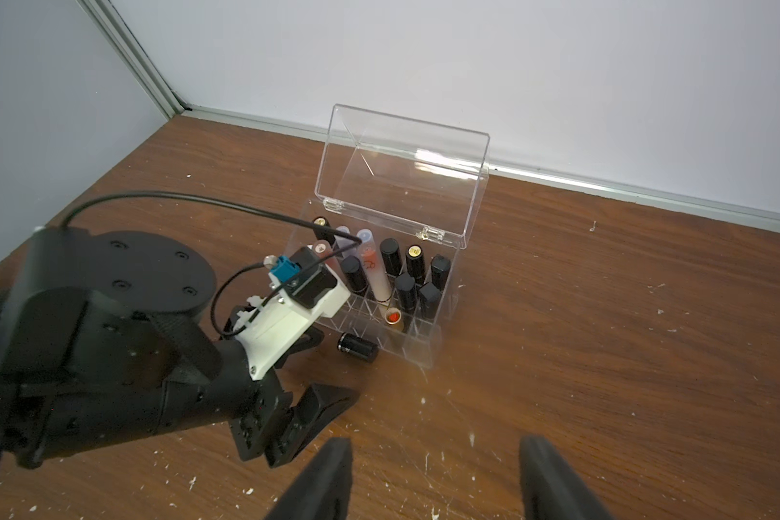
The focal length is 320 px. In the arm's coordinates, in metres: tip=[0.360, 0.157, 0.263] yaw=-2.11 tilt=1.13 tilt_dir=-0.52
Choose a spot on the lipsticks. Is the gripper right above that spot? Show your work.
Lipsticks: pixel (405, 278)
Going straight down, the gripper lands at: (436, 512)
Offset right in the picture ≈ -0.025 m
Offset up in the picture ≈ 0.182 m
Picture right, in the arm's axes = (cos(yaw), sin(yaw)) = (cos(-2.11), sin(-2.11)) = (-0.513, -0.858)
Picture up, in the arm's axes = (-sin(yaw), cos(yaw)) = (0.858, -0.513)
Move = offset right × picture right + offset up × picture up = -0.025 × (-0.513, -0.858) + 0.182 × (0.858, -0.513) = (0.169, -0.072) m
New position = tip + move = (0.360, 0.157) + (0.169, -0.072) = (0.529, 0.085) m
Length of the move = √(0.169² + (-0.072)²) = 0.184 m
Lined up (within 0.02 m)? 0.184 ≥ 0.02, so no
